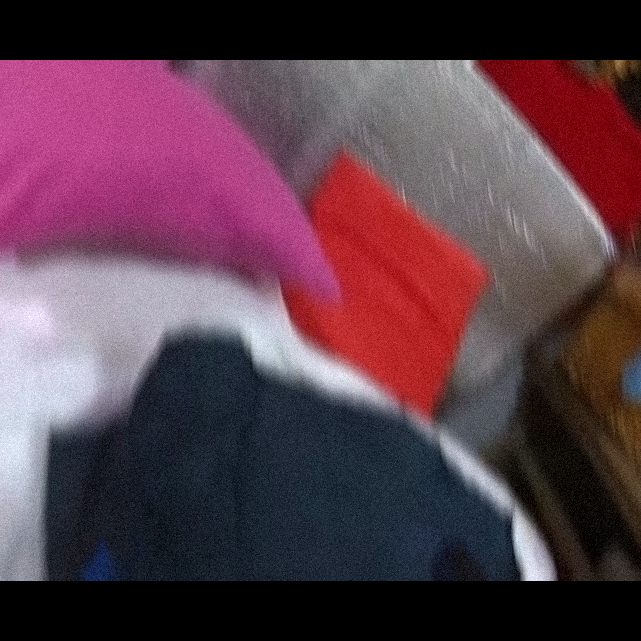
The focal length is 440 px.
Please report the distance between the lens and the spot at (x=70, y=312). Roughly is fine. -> The camera is 35 cm from the spot at (x=70, y=312).
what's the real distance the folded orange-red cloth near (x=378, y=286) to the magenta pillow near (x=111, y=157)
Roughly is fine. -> I get 58 cm.
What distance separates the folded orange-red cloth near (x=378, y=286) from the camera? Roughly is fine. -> It's roughly 78 cm from the lens.
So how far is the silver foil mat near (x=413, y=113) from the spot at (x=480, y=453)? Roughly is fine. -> roughly 94 cm
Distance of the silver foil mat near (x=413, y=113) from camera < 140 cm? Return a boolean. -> True
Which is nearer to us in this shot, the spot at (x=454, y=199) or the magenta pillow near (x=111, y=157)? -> Should be the magenta pillow near (x=111, y=157).
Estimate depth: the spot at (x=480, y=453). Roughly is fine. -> Approximately 122 cm.
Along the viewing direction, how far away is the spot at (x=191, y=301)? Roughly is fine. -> I'd say 42 cm.
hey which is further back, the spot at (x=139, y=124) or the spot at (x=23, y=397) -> The spot at (x=139, y=124) is deeper.
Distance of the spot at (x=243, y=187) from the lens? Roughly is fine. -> Approximately 37 cm.
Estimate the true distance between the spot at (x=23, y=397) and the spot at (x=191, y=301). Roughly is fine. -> It's about 20 cm.
